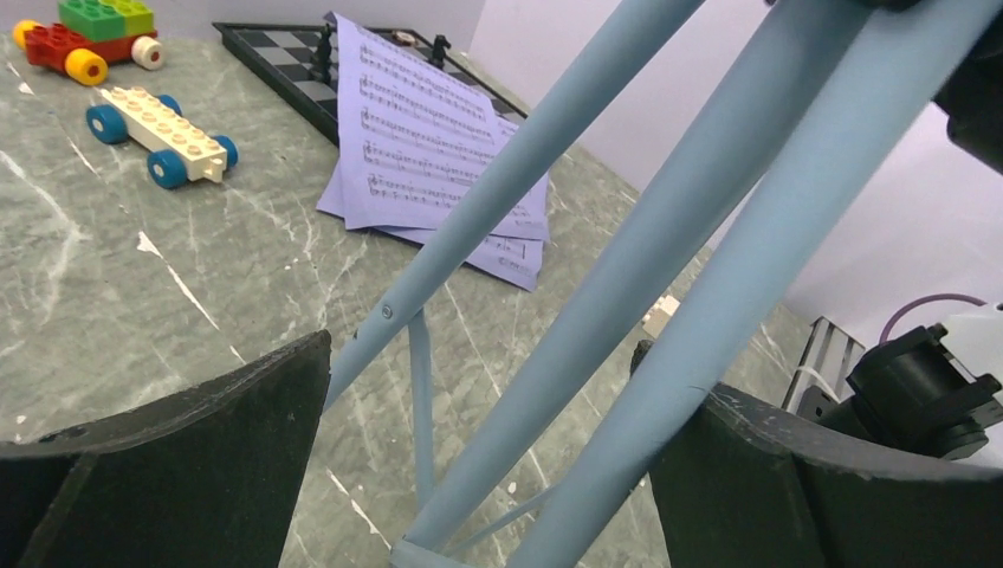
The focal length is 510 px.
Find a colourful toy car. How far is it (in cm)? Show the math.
Location: (193, 156)
Edges: (102, 96), (220, 180)
Apparent size = √((220 − 102)² + (180 − 96)²) = 145 px
Physical size ≈ 11.0 cm
Distance = focal length × physical size ÷ apparent size = 510 × 11.0 ÷ 145 = 38.7 cm
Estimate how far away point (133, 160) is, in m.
0.394
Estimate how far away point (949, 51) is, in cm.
7.9
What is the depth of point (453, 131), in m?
0.569
